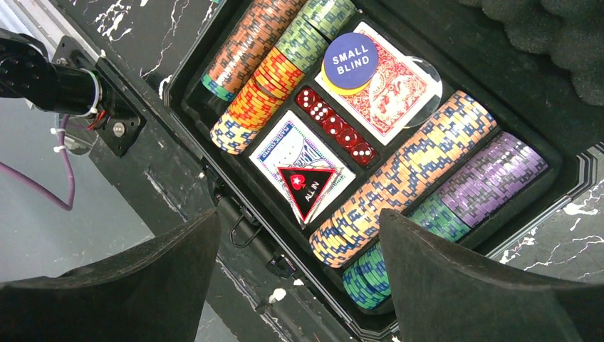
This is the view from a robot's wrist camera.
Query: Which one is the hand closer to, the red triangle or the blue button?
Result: The red triangle.
